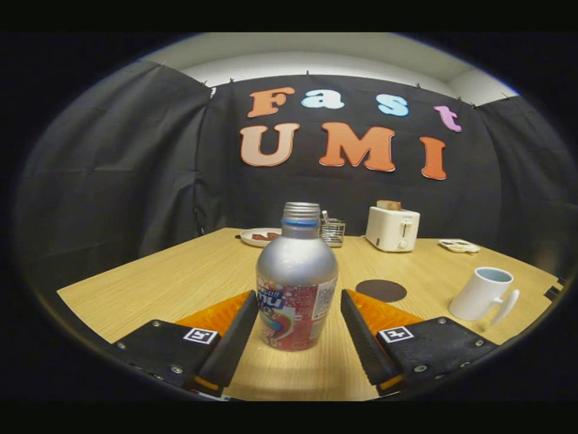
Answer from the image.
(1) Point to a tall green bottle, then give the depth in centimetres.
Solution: Not in frame.
